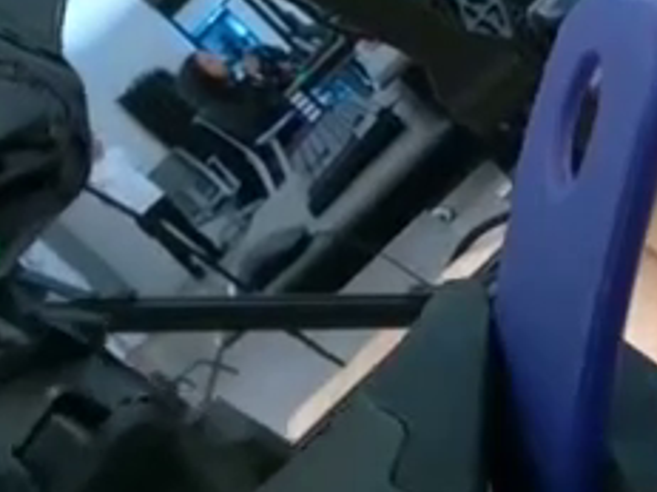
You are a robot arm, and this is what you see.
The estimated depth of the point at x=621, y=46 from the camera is 2.9 inches.
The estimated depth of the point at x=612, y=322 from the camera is 2.7 inches.
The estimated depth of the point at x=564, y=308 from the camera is 3.0 inches.
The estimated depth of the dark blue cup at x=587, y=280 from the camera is 2.8 inches.
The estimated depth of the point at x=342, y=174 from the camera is 44.5 inches.
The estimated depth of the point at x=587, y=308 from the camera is 2.8 inches.
